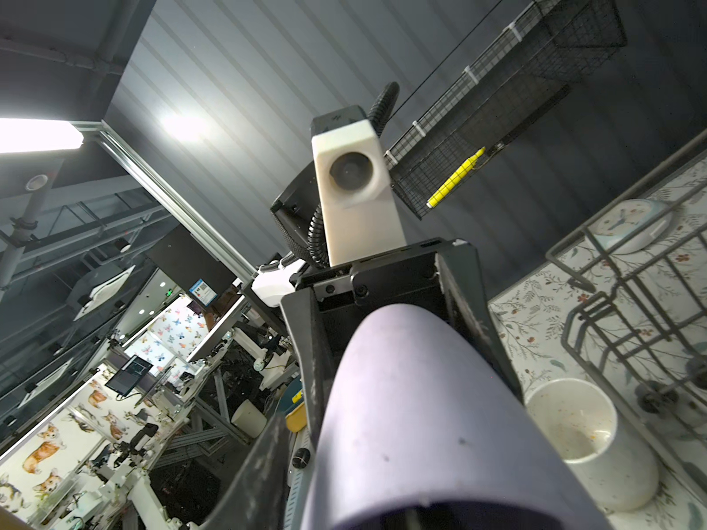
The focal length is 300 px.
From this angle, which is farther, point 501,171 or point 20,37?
point 20,37

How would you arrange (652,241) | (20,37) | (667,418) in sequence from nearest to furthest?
1. (667,418)
2. (652,241)
3. (20,37)

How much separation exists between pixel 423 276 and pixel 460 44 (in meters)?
0.58

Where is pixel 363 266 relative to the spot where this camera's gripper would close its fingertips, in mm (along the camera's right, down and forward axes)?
(13, -47, 82)

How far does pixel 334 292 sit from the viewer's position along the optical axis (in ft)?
0.60

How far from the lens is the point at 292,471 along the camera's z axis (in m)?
0.78

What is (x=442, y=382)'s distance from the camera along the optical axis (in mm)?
76

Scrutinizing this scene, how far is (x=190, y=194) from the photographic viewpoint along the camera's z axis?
0.72m

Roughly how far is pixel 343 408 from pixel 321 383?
51 mm

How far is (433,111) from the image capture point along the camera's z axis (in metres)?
0.60

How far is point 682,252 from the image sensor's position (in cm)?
46.7

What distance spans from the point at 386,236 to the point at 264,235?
2.031 ft

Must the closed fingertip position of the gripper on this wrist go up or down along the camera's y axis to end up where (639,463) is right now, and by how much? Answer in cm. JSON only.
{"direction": "down", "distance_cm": 12.5}

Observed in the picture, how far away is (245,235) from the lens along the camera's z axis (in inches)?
29.61

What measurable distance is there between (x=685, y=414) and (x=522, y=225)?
0.42 m

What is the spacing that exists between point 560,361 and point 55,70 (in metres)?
3.12

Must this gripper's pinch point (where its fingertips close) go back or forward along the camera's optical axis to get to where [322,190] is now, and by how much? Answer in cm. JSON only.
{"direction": "forward", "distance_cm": 5.8}

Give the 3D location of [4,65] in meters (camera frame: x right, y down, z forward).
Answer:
(-2.156, -1.158, 1.652)

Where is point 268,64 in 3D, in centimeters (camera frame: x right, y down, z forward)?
(-18.0, -39.5, 60.4)

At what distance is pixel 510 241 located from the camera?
0.71 metres

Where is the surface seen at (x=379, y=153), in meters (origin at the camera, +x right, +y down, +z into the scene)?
(0.012, -0.052, 0.147)

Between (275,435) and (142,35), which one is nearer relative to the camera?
(275,435)

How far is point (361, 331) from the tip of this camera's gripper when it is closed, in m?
0.03

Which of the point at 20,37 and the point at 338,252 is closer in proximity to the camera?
the point at 338,252

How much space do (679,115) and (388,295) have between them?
2.578 feet

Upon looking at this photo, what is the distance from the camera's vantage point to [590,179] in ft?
2.14

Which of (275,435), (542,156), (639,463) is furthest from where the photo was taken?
(542,156)
